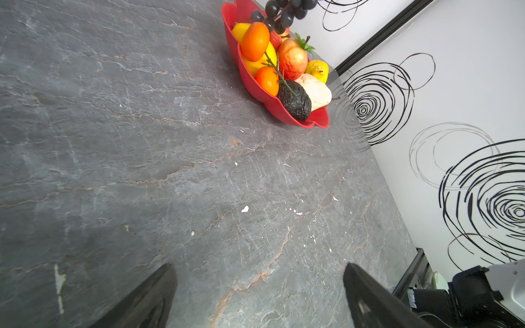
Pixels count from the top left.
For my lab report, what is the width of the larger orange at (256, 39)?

3.3 centimeters

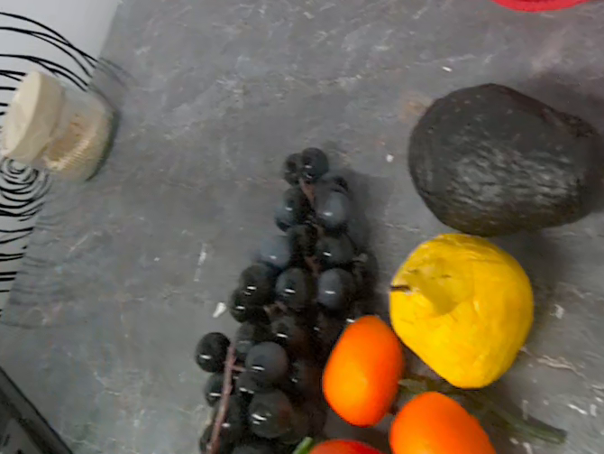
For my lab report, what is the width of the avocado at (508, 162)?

7.2 centimeters

